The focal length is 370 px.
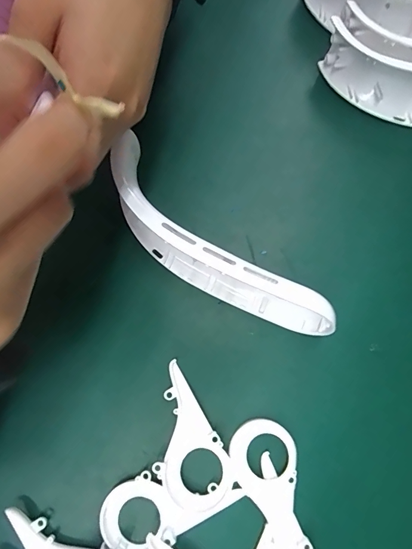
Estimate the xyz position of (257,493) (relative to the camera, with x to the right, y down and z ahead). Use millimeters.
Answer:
(34, 143, 243)

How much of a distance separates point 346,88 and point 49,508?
1.262ft

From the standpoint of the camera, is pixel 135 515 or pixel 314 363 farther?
pixel 314 363

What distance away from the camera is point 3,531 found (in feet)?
0.810

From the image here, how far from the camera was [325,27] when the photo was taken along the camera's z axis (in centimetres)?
32.6

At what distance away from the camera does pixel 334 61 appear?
1.007 ft

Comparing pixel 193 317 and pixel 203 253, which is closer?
pixel 203 253

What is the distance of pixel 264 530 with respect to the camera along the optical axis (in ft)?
0.785

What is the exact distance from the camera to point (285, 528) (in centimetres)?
23.9

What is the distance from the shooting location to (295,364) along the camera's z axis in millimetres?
279

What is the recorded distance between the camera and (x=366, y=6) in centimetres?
29.1

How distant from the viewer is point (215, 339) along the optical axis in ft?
0.905

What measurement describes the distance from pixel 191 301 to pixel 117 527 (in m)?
0.158

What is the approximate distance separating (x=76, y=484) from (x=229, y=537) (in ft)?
0.348

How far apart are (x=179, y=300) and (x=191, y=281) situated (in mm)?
17

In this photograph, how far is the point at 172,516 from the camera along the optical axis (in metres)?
0.244

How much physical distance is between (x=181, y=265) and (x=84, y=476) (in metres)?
0.158

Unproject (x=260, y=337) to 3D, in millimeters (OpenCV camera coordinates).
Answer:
(40, 46, 275)

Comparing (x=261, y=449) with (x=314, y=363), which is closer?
(x=261, y=449)

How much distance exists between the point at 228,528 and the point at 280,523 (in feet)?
0.109

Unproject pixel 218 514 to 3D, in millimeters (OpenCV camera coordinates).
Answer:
(8, 157, 245)
